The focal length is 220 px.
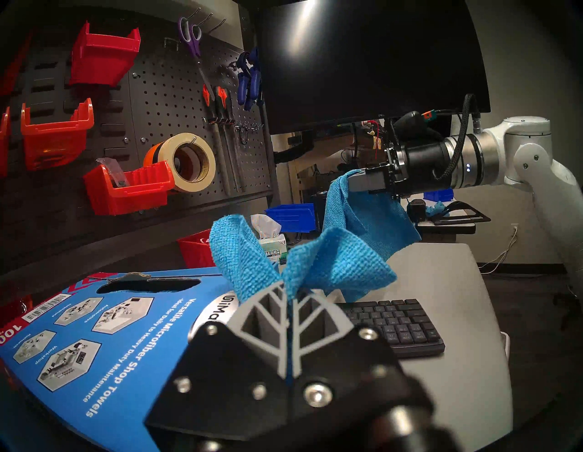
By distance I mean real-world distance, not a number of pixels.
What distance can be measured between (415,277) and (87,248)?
680 millimetres

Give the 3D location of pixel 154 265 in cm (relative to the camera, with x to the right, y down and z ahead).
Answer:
(-28.9, 8.2, 44.5)

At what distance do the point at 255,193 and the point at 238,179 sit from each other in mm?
92

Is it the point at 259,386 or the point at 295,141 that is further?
the point at 295,141

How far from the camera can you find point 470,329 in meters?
0.300

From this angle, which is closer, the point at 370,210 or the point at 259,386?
the point at 259,386

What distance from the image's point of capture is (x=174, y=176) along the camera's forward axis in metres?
0.392

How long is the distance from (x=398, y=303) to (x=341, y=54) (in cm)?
59.8

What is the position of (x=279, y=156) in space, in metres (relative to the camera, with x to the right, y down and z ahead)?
(-0.039, -0.266, 0.823)

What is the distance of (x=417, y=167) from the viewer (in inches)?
10.93

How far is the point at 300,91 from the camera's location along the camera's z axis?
1.844 feet

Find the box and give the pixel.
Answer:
[103,331]

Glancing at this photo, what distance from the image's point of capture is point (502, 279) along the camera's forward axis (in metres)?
1.777

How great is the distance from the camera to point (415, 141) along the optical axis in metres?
0.285

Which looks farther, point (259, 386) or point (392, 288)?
point (392, 288)

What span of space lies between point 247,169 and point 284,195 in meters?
0.417

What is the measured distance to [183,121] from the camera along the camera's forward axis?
1.727 ft

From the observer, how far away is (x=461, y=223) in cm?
77.7
